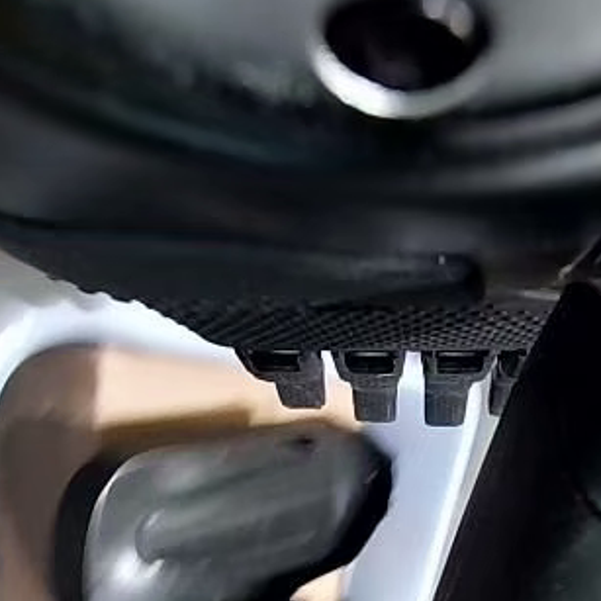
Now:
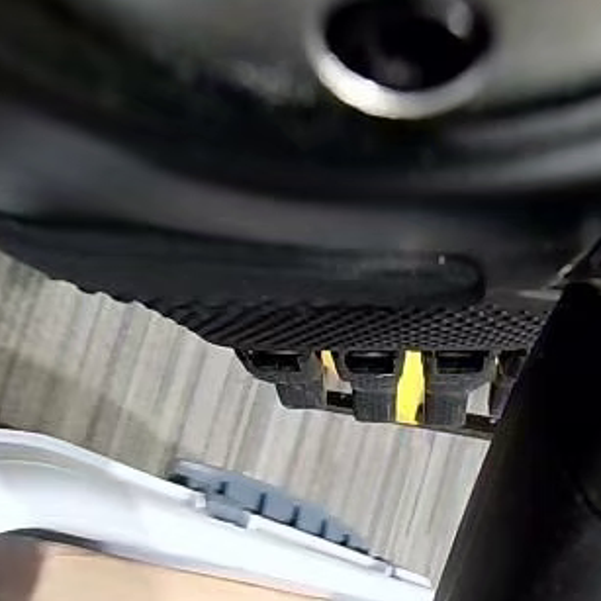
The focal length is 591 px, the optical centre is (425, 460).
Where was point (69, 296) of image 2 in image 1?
hidden
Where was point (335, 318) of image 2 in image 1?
on the gripper
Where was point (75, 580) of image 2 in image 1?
[137, 389]
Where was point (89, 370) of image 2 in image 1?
hidden
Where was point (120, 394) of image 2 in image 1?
hidden
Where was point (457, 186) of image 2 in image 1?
on the gripper
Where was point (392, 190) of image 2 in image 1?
on the gripper
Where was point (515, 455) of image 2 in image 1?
on the gripper
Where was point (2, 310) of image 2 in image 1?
hidden
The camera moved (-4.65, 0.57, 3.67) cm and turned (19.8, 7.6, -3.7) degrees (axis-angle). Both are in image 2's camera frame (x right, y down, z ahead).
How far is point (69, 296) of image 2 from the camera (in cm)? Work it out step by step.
Match in image 1: hidden, so can't triangulate
Depth ≈ 61.6 cm
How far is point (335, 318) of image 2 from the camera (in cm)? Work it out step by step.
Match in image 1: it moves with the camera, so can't triangulate
Depth ≈ 8.7 cm
